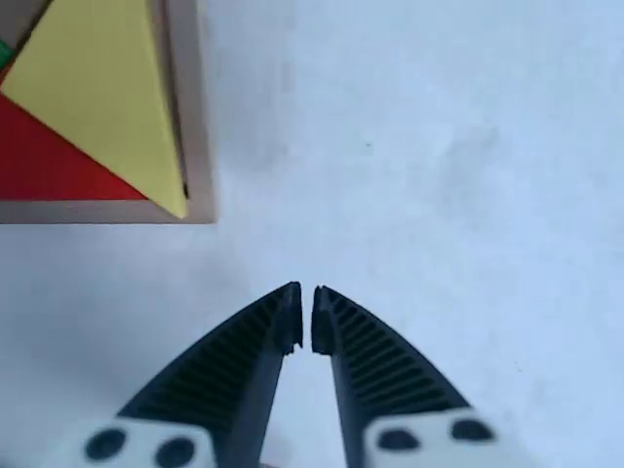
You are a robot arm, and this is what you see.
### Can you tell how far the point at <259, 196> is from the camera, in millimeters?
~170mm

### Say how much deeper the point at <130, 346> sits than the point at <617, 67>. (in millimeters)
~61mm

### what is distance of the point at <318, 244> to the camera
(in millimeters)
~178mm

